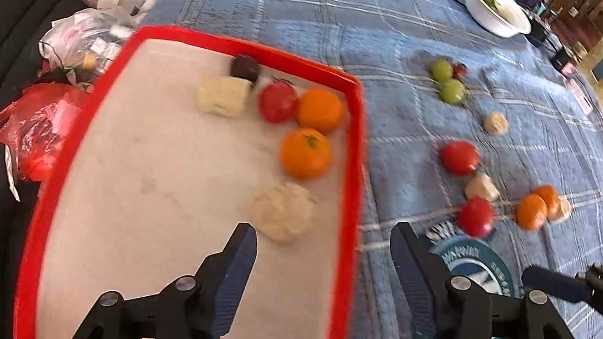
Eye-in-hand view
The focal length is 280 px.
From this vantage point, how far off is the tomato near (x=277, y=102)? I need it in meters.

about 0.196 m

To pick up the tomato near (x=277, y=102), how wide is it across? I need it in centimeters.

about 2.8 cm

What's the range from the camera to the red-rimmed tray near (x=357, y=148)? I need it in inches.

about 7.8 in

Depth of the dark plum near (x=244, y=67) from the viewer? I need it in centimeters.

about 20.4 cm

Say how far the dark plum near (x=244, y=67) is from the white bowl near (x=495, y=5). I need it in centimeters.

about 45.6 cm

